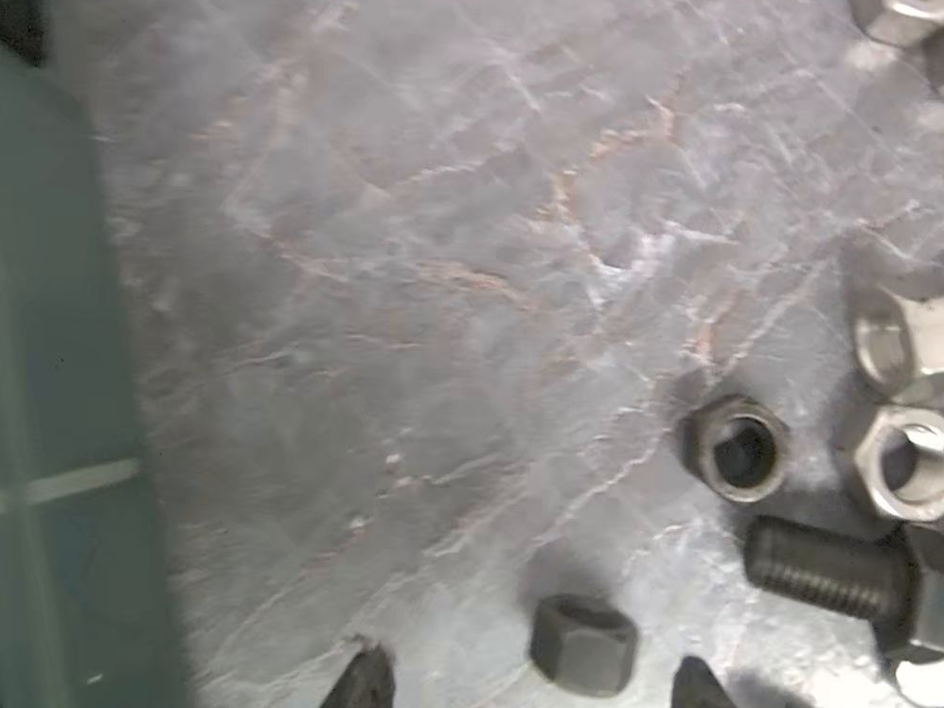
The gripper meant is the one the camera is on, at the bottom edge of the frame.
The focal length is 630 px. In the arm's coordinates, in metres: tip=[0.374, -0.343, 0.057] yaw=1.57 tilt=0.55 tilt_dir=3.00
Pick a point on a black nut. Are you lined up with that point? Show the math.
Black nut: at (583, 639)
Going straight down, the gripper lands at: (510, 578)
Error right in the image ≈ 0.014 m
Error up in the image ≈ -0.006 m
Image right, in the arm's axes = (cos(yaw), sin(yaw)) = (cos(1.57), sin(1.57)) = (0.001, 1.000)
Image up, in the arm's axes = (-sin(yaw), cos(yaw)) = (-1.000, 0.001)
Move = error right * image right + error up * image up = 0.014 * (0.001, 1.000) + (-0.006) * (-1.000, 0.001) = (0.006, 0.014) m
Goal = tip + move = (0.374, -0.343) + (0.006, 0.014) = (0.380, -0.329) m
Distance to move = sqrt(0.006^2 + 0.014^2) = 0.015 m
Lined up (within 0.02 m)? 0.015 < 0.02, so yes
